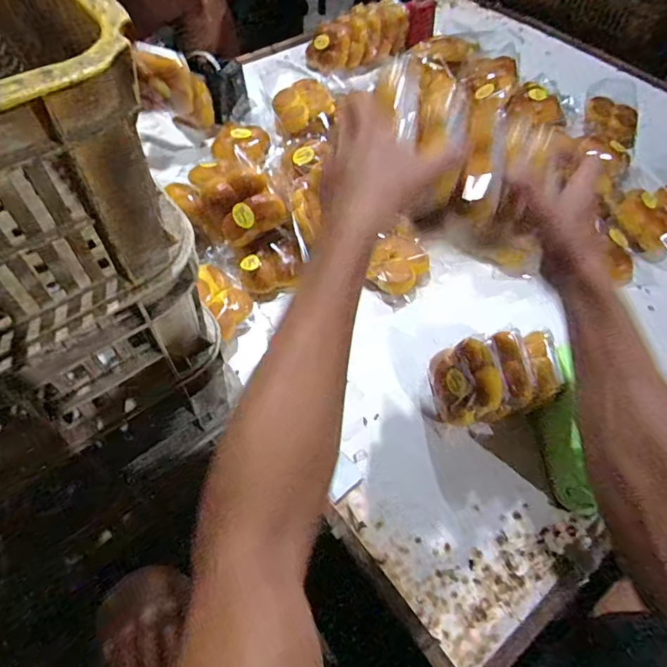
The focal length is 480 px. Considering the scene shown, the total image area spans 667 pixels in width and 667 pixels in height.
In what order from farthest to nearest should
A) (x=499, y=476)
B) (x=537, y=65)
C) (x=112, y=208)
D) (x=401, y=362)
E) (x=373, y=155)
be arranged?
(x=537, y=65) > (x=401, y=362) > (x=499, y=476) > (x=373, y=155) > (x=112, y=208)

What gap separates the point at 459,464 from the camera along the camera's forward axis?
651 mm

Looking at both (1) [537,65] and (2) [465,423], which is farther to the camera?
(1) [537,65]

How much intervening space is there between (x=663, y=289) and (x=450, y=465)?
499mm

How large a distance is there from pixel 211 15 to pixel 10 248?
0.824 m

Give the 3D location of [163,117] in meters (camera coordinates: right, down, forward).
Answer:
(-0.360, -0.459, 1.026)

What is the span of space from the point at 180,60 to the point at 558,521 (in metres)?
0.947

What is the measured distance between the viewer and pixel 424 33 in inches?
50.41

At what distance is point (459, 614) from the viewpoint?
1.844 ft

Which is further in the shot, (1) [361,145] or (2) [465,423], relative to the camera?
(2) [465,423]

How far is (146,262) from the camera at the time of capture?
0.317 m

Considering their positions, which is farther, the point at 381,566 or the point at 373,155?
the point at 381,566

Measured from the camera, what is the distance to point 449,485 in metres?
0.639

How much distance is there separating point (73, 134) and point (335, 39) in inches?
42.56

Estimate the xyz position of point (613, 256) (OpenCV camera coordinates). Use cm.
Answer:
(48.0, -13.2, 83.0)

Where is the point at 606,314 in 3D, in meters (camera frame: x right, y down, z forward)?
(0.217, -0.015, 0.384)

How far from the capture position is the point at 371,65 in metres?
1.184

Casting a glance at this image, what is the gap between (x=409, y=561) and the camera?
1.935 ft

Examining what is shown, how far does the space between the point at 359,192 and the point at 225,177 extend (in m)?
0.469

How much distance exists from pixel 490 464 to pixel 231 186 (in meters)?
0.560

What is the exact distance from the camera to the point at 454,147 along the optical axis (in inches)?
15.69

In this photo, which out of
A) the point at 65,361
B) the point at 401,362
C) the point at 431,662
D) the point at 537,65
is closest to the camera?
the point at 65,361

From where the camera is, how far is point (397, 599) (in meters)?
0.556
